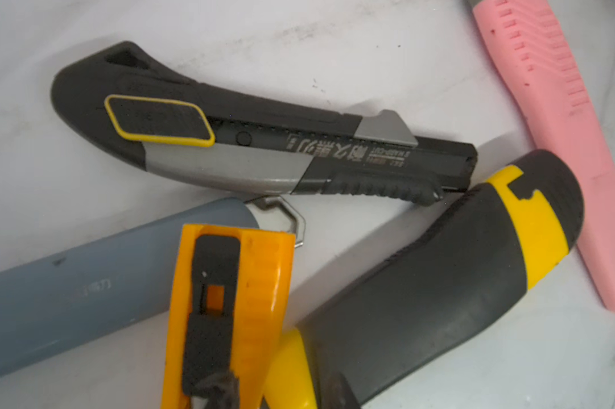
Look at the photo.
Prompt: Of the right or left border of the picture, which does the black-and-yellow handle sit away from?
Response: left

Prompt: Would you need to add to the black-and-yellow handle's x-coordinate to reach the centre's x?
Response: no

